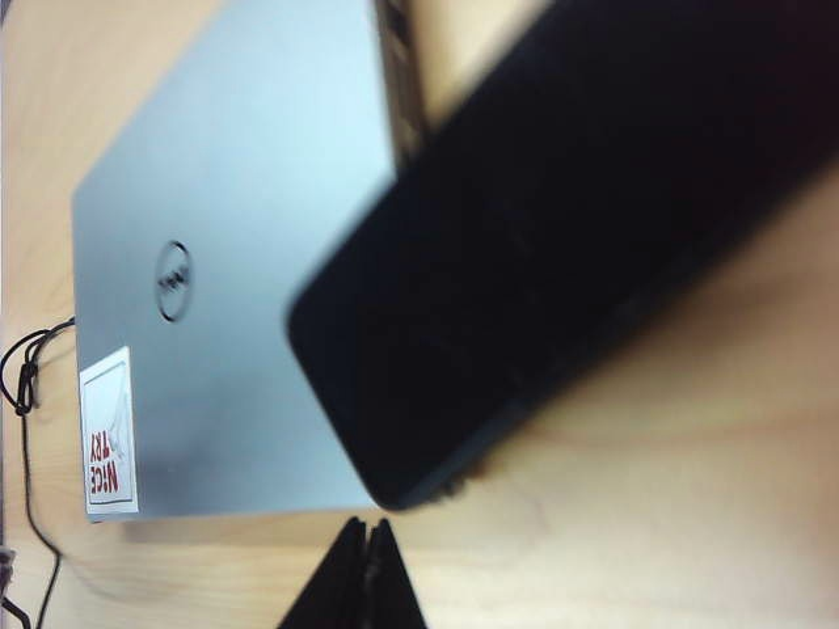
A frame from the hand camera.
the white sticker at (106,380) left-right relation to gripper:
left
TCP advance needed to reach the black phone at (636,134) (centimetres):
7.7
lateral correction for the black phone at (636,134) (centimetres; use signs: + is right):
5.5
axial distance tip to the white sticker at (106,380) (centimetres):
21.9
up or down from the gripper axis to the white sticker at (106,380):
down
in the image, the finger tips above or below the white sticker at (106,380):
below
